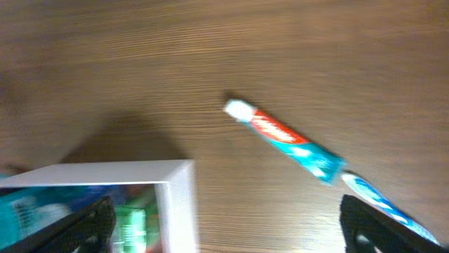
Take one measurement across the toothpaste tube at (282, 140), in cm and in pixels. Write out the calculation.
Actual size ≈ 15.0 cm
Edge pixels: (224, 106), (337, 173)
Size in pixels = √((337 - 224)² + (173 - 106)²) = 131 px
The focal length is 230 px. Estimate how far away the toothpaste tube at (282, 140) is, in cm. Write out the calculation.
Distance from the camera = focal length × actual size / size in pixels = 230 × 15.0 / 131 = 26.3 cm
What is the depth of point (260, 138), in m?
0.273
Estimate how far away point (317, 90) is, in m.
0.262
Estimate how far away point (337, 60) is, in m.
0.257
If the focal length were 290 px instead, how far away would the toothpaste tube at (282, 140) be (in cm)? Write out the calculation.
Distance from the camera = focal length × actual size / size in pixels = 290 × 15.0 / 131 = 33.2 cm
